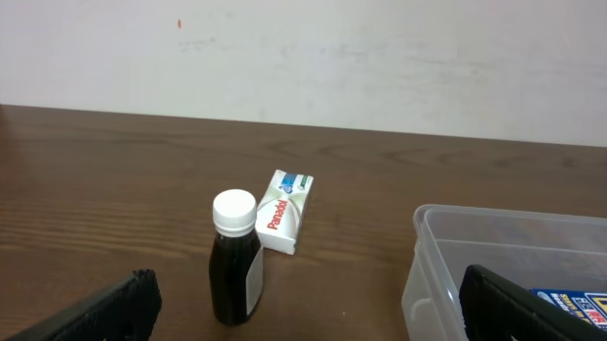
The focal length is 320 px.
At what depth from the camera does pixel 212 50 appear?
54.6cm

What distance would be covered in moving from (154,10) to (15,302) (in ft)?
1.468

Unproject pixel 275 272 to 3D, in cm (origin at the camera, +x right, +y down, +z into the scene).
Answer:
(-2.8, 10.0, 31.1)

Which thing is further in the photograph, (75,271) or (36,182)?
(36,182)

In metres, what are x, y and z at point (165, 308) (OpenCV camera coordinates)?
(-0.118, 0.117, 0.269)

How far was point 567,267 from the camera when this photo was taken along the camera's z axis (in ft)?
0.904

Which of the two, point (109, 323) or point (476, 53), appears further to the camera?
point (476, 53)

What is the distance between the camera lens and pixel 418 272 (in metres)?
0.233

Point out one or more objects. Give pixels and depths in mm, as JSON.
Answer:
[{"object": "white cap", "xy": [234, 211], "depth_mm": 212}, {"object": "white Panadol box", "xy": [284, 212], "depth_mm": 345}]

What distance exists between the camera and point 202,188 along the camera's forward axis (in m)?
0.421

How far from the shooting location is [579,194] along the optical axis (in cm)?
48.3

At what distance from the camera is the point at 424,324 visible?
230mm

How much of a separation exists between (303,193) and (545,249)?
9.34 inches

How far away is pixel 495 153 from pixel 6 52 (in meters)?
0.892

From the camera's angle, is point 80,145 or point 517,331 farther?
point 80,145

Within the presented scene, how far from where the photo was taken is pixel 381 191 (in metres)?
0.449

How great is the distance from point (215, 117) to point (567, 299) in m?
0.564

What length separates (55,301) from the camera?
0.871 feet
